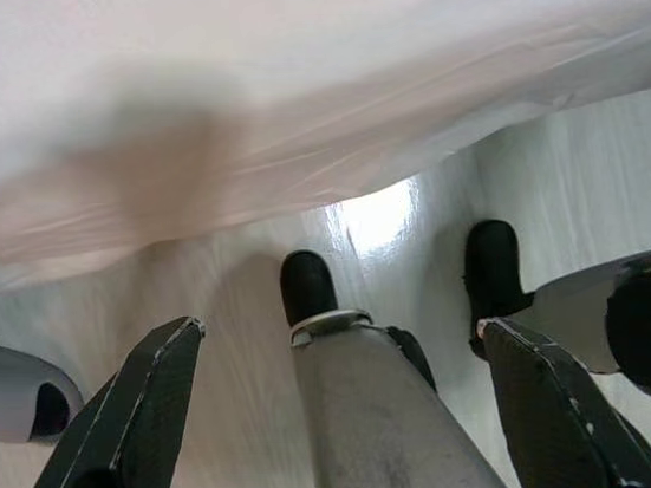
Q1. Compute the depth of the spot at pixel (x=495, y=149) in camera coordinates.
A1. 25.1 inches

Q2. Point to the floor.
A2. (x=565, y=188)

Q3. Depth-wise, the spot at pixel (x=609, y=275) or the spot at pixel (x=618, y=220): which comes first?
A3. the spot at pixel (x=609, y=275)

